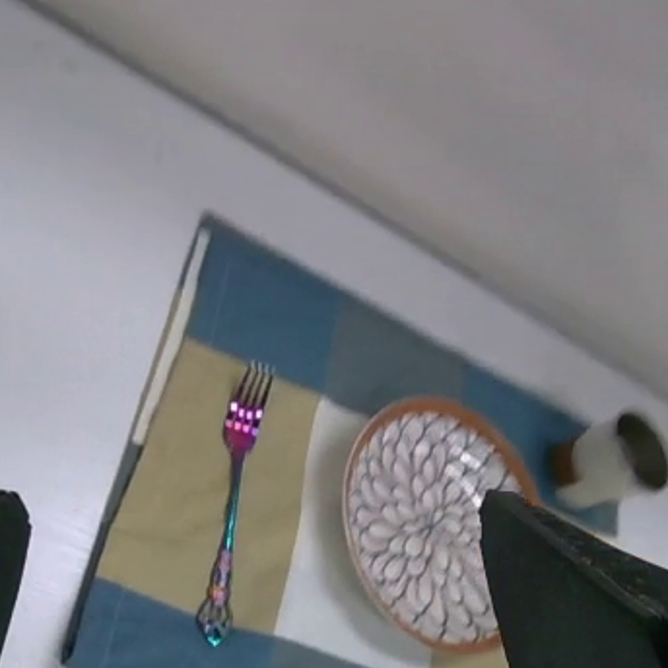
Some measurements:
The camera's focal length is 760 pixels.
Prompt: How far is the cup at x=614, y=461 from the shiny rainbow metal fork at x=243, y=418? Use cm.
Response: 33.4 centimetres

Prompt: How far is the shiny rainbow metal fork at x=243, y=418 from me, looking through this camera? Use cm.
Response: 56.6 centimetres

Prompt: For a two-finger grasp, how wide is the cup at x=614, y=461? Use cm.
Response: 10.0 centimetres

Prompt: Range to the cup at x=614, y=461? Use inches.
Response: 26.0 inches

